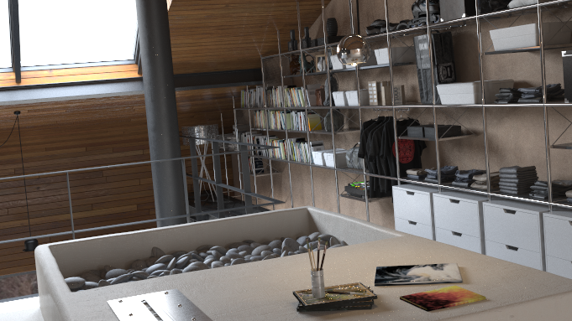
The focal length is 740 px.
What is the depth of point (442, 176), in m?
5.574
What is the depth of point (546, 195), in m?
4.543
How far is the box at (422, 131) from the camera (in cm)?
579.0
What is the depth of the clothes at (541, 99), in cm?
454.2
